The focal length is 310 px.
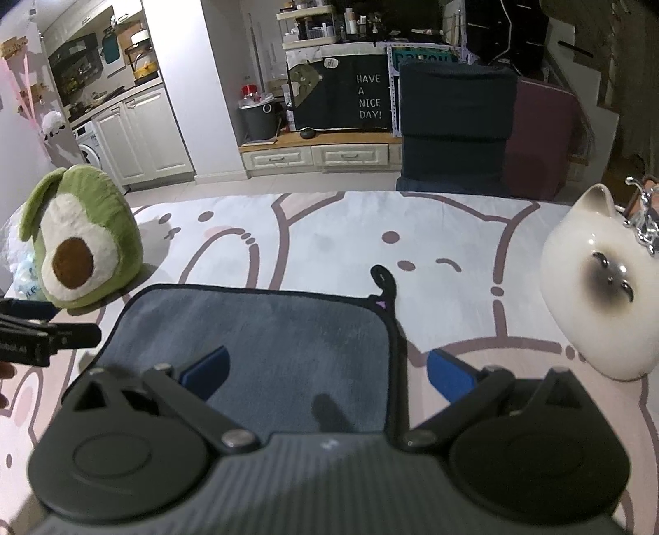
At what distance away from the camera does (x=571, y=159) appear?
4.763 feet

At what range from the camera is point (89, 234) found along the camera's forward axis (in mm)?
278

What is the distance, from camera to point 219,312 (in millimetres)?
279

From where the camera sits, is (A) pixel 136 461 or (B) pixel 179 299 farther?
(B) pixel 179 299

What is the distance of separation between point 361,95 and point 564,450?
1.927 m

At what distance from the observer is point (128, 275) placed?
12.71 inches

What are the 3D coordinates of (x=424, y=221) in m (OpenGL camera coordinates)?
(0.113, 0.069, -0.344)

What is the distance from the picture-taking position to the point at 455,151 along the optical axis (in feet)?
2.910

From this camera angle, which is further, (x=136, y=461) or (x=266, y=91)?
(x=266, y=91)

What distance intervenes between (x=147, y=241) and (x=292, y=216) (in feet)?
0.738

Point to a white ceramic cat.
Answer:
(597, 284)

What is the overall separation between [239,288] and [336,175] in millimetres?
1772

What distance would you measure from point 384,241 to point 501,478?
30.1cm

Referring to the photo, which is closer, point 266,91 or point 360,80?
point 360,80

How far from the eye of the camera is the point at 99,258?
0.287 meters

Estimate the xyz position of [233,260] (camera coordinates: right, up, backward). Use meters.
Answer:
(-0.109, 0.022, -0.338)

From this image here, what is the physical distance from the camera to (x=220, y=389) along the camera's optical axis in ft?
0.725

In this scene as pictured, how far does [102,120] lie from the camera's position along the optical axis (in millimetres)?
1750
